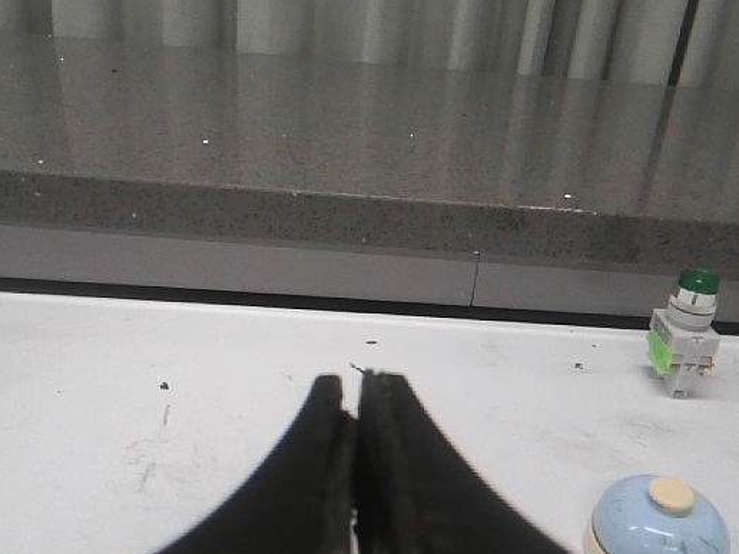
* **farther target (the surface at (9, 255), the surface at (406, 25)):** the surface at (406, 25)
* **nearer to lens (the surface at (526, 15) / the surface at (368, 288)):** the surface at (368, 288)
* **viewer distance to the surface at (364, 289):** 54.1 centimeters
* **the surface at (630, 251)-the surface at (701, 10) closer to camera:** the surface at (630, 251)
